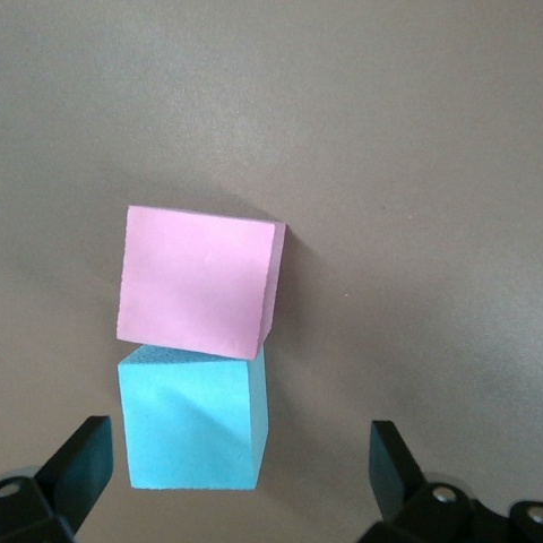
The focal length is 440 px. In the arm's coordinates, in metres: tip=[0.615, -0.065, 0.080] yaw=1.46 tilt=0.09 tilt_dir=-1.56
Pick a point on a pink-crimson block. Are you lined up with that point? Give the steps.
Pink-crimson block: pixel (199, 272)
Where the gripper would land: (253, 407)
Gap right in the picture ≈ -0.021 m
Gap up in the picture ≈ 0.061 m
Picture right, in the arm's axes = (cos(yaw), sin(yaw)) = (cos(1.46), sin(1.46)) = (0.111, 0.994)
Picture up, in the arm's axes = (-sin(yaw), cos(yaw)) = (-0.994, 0.111)
Move = gap right × picture right + gap up × picture up = -0.021 × (0.111, 0.994) + 0.061 × (-0.994, 0.111) = (-0.063, -0.014) m
New position = tip + move = (0.615, -0.065) + (-0.063, -0.014) = (0.552, -0.079) m
Length of the move = √((-0.063)² + (-0.014)²) = 0.065 m
Lined up (within 0.02 m)? 0.065 ≥ 0.02, so no
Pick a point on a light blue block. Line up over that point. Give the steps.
Light blue block: pixel (194, 406)
Where the gripper would land: (253, 407)
Gap right in the picture ≈ -0.026 m
Gap up in the picture ≈ 0.001 m
Picture right, in the arm's axes = (cos(yaw), sin(yaw)) = (cos(1.46), sin(1.46)) = (0.111, 0.994)
Picture up, in the arm's axes = (-sin(yaw), cos(yaw)) = (-0.994, 0.111)
Move = gap right × picture right + gap up × picture up = -0.026 × (0.111, 0.994) + 0.001 × (-0.994, 0.111) = (-0.004, -0.026) m
New position = tip + move = (0.615, -0.065) + (-0.004, -0.026) = (0.611, -0.091) m
Length of the move = √((-0.004)² + (-0.026)²) = 0.026 m
Lined up already (within 0.02 m)? 0.026 ≥ 0.02, so no
